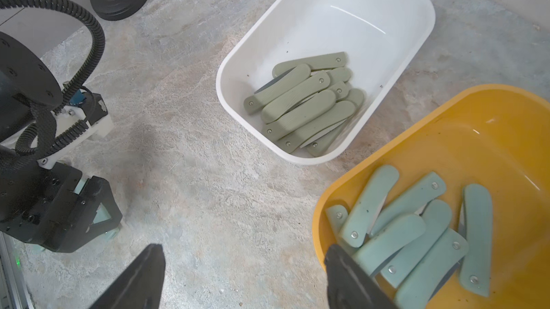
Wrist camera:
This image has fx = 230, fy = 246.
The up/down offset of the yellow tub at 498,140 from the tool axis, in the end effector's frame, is 39 millimeters down.
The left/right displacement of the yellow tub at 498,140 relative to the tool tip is 276 millimeters right.
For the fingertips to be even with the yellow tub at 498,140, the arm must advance 154 millimeters.
